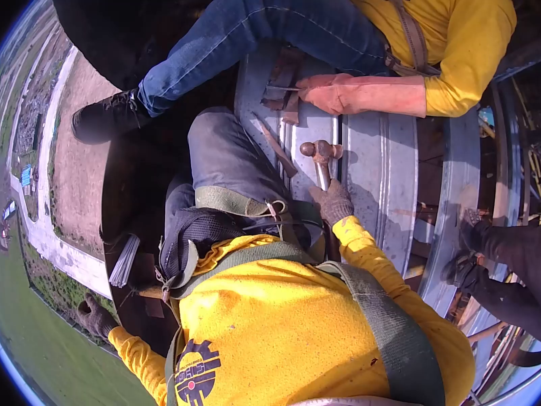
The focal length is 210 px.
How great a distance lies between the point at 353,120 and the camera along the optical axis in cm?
55.8

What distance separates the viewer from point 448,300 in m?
0.657

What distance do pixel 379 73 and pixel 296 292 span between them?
56.2 cm

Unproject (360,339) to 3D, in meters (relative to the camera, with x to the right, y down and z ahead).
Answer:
(0.084, 0.131, 0.153)

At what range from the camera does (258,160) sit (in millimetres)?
458

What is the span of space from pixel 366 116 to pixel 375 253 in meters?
0.425

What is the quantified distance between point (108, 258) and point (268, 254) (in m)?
0.504

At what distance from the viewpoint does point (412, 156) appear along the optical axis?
22.59 inches

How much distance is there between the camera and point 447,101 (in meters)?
0.261

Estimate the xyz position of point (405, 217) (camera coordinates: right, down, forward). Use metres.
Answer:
(0.444, 0.048, 0.583)

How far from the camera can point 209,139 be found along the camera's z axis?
0.440 metres

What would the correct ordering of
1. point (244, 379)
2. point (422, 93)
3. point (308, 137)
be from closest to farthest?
1. point (244, 379)
2. point (422, 93)
3. point (308, 137)

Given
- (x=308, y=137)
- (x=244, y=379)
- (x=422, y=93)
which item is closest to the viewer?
(x=244, y=379)

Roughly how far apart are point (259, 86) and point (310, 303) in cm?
55.1

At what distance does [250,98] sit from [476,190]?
3.353 ft

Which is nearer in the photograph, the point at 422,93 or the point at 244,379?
the point at 244,379

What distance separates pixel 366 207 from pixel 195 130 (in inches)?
20.61

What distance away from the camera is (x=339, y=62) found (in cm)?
38.2

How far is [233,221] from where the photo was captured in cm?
37.3

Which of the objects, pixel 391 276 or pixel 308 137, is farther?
pixel 308 137

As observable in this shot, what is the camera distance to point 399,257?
0.593 m

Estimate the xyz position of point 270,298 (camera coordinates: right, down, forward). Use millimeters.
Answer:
(-2, 123, 248)
